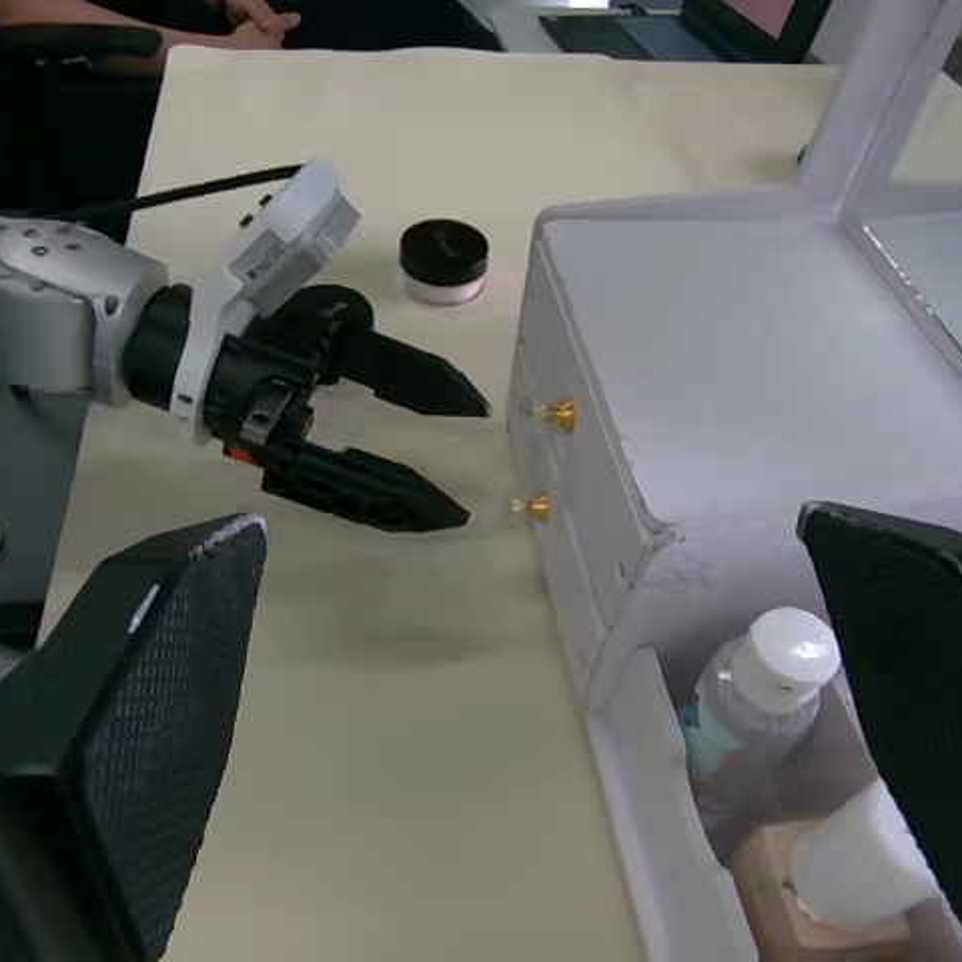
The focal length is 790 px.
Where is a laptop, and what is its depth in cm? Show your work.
Location: (618, 39)
Edge pixels: (546, 31), (816, 31)
Size in the image = 816 − 546 = 270 px
True size ≈ 35.3 cm
Depth = focal length × true size / size in the image = 790 × 35.3 / 270 = 103.3 cm
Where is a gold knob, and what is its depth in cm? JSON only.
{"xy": [526, 506], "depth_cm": 32.9}
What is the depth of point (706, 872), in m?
0.210
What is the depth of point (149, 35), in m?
0.925
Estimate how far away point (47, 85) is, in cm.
92.4
